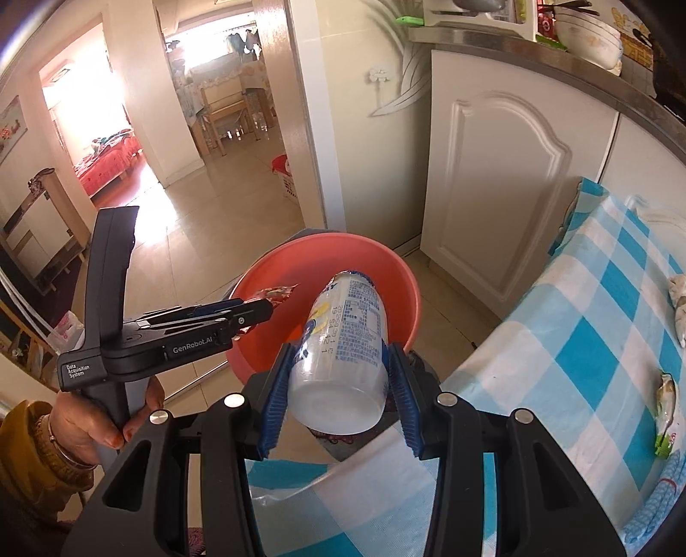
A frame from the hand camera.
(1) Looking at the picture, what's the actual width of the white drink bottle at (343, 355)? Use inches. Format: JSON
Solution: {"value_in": 1.3}
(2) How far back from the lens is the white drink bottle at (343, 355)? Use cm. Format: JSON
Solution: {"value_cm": 9.4}
